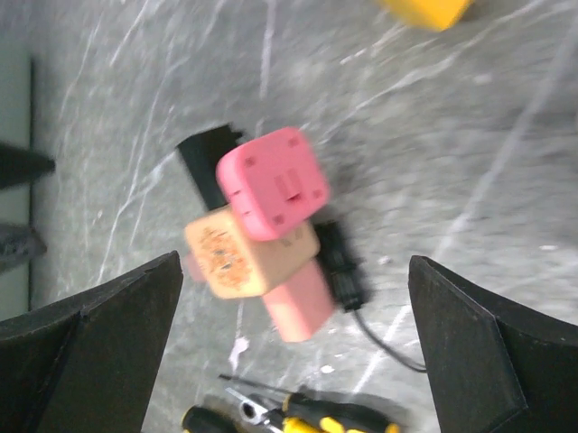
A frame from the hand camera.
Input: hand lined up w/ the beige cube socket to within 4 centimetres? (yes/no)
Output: No.
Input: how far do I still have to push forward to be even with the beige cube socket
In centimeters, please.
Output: Approximately 4.2 centimetres.
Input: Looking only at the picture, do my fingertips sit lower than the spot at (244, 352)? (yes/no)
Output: No.
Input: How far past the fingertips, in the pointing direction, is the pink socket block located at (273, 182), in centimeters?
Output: Approximately 7.8 centimetres.
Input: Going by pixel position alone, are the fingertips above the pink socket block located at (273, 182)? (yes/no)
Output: No.
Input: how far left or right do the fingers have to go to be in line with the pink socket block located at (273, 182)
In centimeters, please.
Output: 1.6 centimetres left.
